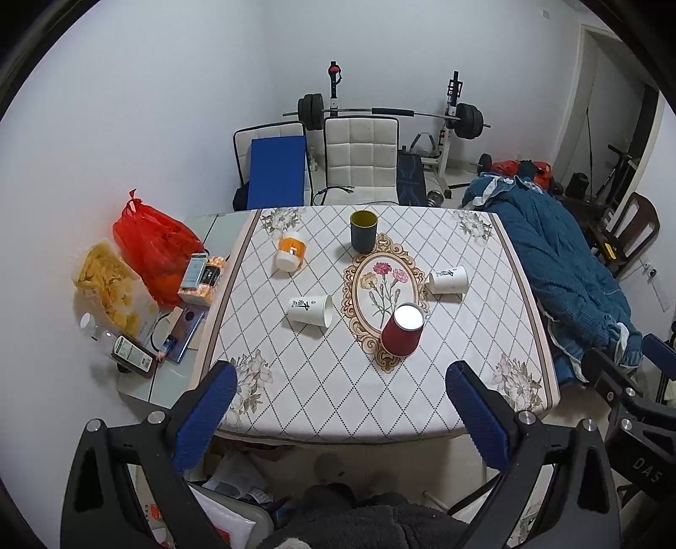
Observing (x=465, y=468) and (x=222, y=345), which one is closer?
(x=222, y=345)

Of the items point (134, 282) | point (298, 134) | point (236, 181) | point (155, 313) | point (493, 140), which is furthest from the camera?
point (493, 140)

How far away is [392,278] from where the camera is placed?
0.674 m

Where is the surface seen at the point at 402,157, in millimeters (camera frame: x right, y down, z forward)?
(564, -1156, 2074)

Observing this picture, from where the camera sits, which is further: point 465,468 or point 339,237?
point 465,468

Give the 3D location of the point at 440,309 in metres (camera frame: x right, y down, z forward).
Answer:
(0.252, 0.058, 0.611)

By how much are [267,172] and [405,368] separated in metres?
1.169

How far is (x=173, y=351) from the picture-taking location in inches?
21.97

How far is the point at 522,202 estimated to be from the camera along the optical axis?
1424 mm

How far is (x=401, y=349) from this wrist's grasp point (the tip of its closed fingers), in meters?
0.428

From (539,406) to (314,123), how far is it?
2180 mm

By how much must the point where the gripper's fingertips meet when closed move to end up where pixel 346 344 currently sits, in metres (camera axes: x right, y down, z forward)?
(0.015, 0.095, 0.442)

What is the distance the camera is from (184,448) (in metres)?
0.060

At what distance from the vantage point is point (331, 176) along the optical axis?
1413 mm

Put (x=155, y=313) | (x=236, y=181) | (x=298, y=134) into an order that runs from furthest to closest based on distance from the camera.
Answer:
(x=236, y=181), (x=298, y=134), (x=155, y=313)

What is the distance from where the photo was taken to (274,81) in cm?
160.0

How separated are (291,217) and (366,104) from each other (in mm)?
1826

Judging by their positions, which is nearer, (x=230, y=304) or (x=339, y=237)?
(x=230, y=304)

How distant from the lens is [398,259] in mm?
712

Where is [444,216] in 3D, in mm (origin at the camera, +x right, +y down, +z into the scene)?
(362, -243, 818)

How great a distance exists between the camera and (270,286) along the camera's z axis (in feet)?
2.217

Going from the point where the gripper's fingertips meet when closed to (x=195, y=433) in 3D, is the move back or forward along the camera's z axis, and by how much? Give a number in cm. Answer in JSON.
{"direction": "back", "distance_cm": 6.2}

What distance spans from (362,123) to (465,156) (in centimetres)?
171.5

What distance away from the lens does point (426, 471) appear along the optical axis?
0.925m

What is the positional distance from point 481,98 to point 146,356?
2910mm

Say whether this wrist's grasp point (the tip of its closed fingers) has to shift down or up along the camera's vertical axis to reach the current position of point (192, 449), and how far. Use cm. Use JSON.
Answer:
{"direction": "down", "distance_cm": 2.1}

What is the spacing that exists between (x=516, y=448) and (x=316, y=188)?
1.664 metres
